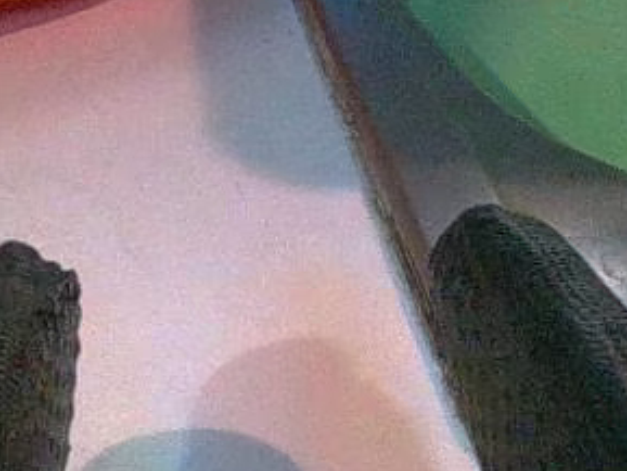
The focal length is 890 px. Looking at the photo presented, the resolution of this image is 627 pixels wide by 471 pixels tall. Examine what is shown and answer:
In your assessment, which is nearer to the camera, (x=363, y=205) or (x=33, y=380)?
(x=33, y=380)

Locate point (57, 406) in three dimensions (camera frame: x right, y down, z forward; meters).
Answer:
(-0.027, 0.018, 0.090)

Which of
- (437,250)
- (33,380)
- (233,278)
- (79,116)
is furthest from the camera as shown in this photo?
(79,116)

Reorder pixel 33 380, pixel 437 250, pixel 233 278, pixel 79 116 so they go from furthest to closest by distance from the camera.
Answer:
1. pixel 79 116
2. pixel 233 278
3. pixel 437 250
4. pixel 33 380

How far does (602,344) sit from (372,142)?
13.6 cm

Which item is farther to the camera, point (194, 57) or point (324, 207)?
point (194, 57)

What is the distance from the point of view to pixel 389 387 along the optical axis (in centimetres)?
14.6

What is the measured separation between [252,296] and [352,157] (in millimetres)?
53

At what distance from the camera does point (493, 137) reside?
8.17 inches

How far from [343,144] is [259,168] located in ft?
0.07

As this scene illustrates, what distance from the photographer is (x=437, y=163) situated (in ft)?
0.65

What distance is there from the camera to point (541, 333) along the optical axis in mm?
81

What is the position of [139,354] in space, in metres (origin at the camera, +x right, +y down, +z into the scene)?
(-0.030, 0.021, 0.152)

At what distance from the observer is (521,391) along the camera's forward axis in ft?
0.28

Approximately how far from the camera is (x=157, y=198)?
19.3 centimetres

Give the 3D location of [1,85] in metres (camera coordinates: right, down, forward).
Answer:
(-0.087, -0.041, 0.236)

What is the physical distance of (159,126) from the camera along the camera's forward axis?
22.0cm

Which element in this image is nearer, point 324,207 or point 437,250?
point 437,250

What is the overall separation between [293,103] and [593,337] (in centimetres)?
16.2

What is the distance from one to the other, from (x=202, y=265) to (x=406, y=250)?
40mm

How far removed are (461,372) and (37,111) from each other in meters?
0.16

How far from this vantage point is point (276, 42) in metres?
0.26

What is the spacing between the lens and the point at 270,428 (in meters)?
0.14
